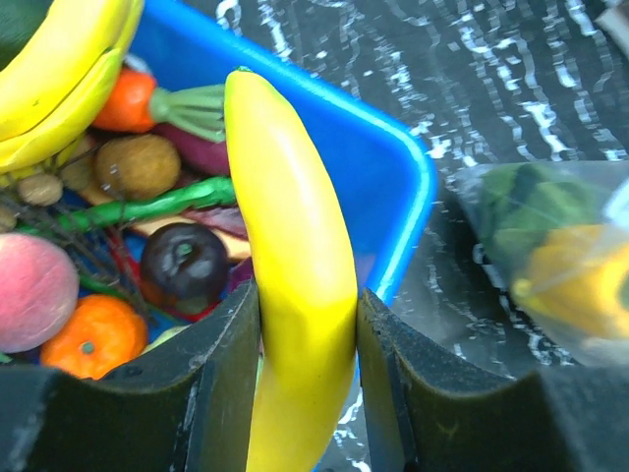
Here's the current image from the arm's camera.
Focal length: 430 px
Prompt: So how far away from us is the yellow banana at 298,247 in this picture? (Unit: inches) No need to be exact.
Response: 5 inches

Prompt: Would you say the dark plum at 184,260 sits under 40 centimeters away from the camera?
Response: yes

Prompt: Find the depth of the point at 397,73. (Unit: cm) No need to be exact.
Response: 42 centimeters

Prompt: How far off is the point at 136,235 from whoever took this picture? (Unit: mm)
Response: 329 millimeters

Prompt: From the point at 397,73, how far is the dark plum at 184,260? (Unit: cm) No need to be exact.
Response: 28 centimeters

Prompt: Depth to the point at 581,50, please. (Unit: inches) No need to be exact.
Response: 19 inches

